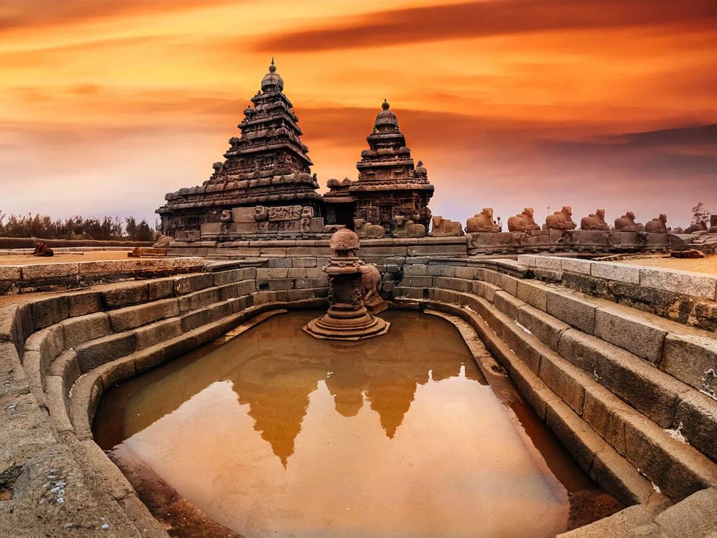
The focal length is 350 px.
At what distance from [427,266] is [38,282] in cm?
751

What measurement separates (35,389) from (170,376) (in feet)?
7.15

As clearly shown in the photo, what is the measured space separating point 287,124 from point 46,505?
19.5m

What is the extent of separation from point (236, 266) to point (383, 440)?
6125 mm

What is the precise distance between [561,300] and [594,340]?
84 cm

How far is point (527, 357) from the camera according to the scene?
4.11 metres

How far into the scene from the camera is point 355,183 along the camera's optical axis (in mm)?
17450

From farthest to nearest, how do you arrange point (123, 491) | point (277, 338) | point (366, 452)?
point (277, 338) → point (366, 452) → point (123, 491)

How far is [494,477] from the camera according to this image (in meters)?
2.65

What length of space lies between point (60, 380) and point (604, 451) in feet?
14.2

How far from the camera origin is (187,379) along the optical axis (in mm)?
4414

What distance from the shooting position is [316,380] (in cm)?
447

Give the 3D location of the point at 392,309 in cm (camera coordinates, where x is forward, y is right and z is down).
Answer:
(843, 79, 96)

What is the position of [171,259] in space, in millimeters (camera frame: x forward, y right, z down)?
(6741, -3597, -191)

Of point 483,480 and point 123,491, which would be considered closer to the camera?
point 123,491

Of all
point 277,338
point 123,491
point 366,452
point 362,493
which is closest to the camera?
point 123,491

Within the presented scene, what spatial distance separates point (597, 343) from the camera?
309cm

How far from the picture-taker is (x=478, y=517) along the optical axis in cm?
227

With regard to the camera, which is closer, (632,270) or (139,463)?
(139,463)

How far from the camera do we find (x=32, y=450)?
1.47 metres

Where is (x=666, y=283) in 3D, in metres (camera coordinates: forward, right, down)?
(2.96, 2.53, 0.12)

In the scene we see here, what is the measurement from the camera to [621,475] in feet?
7.31

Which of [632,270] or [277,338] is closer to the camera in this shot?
[632,270]
